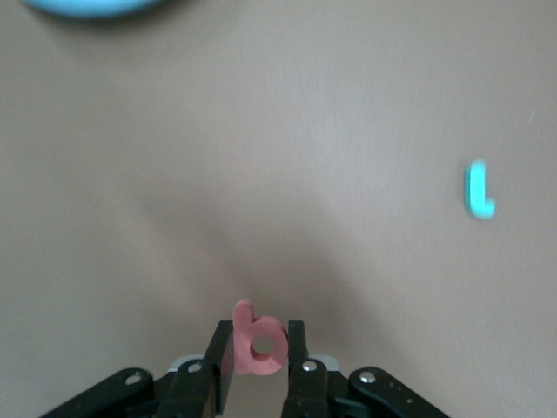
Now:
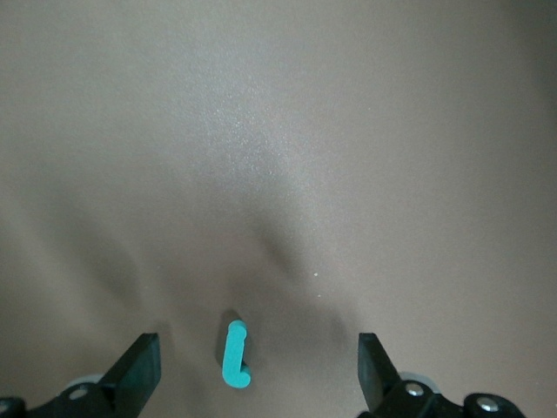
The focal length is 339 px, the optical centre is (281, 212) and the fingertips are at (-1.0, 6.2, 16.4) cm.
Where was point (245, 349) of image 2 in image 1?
[486, 184]
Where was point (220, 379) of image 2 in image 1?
[466, 215]
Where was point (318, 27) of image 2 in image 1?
out of view
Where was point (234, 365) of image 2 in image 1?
[481, 196]
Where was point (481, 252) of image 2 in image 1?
out of view
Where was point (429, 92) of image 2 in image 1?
out of view
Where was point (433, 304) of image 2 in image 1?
out of view
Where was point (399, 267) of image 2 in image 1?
out of view
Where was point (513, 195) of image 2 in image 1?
out of view
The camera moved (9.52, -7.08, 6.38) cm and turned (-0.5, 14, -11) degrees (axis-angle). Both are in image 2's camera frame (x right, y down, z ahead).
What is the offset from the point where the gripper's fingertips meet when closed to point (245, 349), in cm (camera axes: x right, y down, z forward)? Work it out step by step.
Same point in image 1: (486, 184)
Lens distortion: small
Corrected for the turn = (486, 184) rotated by (0.5, -14, 11) degrees = (388, 212)
Parallax in x = 388 - 245 = 143 px
Pixels from centre = 388 - 281 = 107 px
Depth = (focal length * move right - pixels from centre * move ahead) / parallax = (339 * 9.52 - 107 * 6.38) / 143 = (3227.28 - 682.66) / 143 = 2544.62 / 143 = 17.8 cm
Right of the camera = (x - centre x) * depth / focal length = (245 - 281) * 17.8 / 339 = -1.9 cm
Down from the camera = (y - centre y) * depth / focal length = (349 - 212) * 17.8 / 339 = 7.2 cm
Offset = (right, down, depth) - fingertips = (-1.9, 7.2, 17.8) - (-1.0, 6.2, 16.4) = (-0.9, 1.0, 1.4) cm
Would closing now pinch that exact spot? maybe
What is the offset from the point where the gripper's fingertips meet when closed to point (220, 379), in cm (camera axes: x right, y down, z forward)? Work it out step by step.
Same point in image 1: (466, 215)
Lens distortion: small
Corrected for the turn = (466, 215) rotated by (0.5, -14, 11) degrees = (367, 236)
Parallax in x = 367 - 220 = 147 px
Pixels from centre = 367 - 281 = 86 px
Depth = (focal length * move right - pixels from centre * move ahead) / parallax = (339 * 9.52 - 86 * 6.38) / 147 = (3227.28 - 548.68) / 147 = 2678.6 / 147 = 18.2 cm
Right of the camera = (x - centre x) * depth / focal length = (220 - 281) * 18.2 / 339 = -3.3 cm
Down from the camera = (y - centre y) * depth / focal length = (379 - 212) * 18.2 / 339 = 9.0 cm
Offset = (right, down, depth) - fingertips = (-3.3, 9.0, 18.2) - (-1.0, 6.2, 16.4) = (-2.3, 2.8, 1.8) cm
Would closing now pinch that exact spot? no
